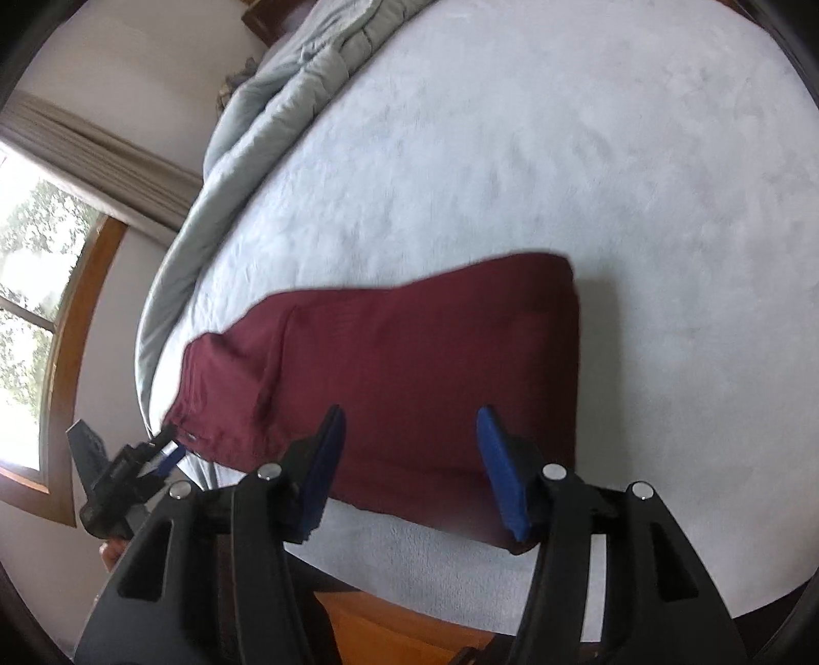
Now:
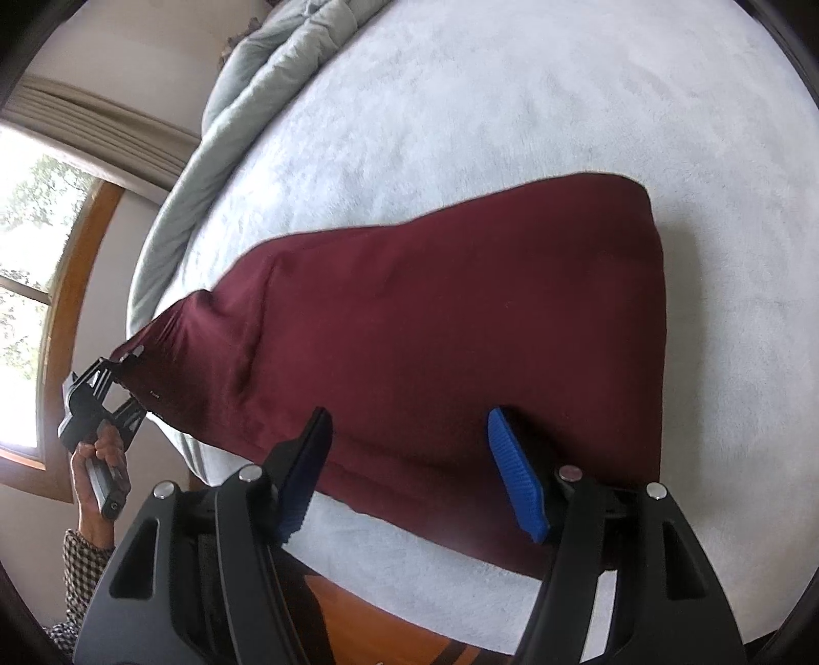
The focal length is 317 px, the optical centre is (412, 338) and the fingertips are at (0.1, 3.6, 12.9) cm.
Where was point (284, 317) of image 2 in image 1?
[301, 361]
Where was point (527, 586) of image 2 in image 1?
[501, 563]
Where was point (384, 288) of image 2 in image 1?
[379, 340]
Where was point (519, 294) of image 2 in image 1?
[475, 343]
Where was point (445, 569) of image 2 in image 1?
[432, 554]
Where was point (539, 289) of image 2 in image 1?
[488, 340]
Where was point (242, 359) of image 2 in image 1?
[264, 393]
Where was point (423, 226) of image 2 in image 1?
[407, 291]
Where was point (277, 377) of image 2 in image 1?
[295, 408]
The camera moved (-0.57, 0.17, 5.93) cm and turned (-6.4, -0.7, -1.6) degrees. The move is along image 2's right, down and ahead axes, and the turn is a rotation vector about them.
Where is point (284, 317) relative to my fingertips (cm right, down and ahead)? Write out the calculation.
Same point in image 1: (301, 361)
Lens distortion: small
With the camera's turn undone = (301, 361) rotated by (6.4, 0.7, 1.6) degrees = (305, 322)
Shift in x = 305 - 284 = 21 px
Pixels from centre = 305 - 412 = -107 px
Depth = (focal length * move right - pixels from centre * move ahead) / shift = (317 * (-0.57) - (-107) * 5.93) / 21 = (-180.69 - (-634.51)) / 21 = 453.82 / 21 = 21.6 cm
Right of the camera ≈ -9.3 cm
Down from the camera ≈ -1.5 cm
Offset = (right, down, depth) - fingertips = (-9.3, -1.5, 21.6) - (0.1, 3.6, 12.9) = (-9.4, -5.1, 8.7) cm
Would the fingertips close on that exact spot? no
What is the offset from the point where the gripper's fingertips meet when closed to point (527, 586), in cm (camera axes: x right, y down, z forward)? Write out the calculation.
Same point in image 1: (501, 563)
Lens distortion: too large to triangulate
Depth by eye ≈ 11.6 cm
Right of the camera ≈ 5.9 cm
Down from the camera ≈ 12.7 cm
Offset = (right, down, depth) - fingertips = (5.9, 12.7, 11.6) - (0.1, 3.6, 12.9) = (5.8, 9.1, -1.3) cm
Would the fingertips close on that exact spot? no
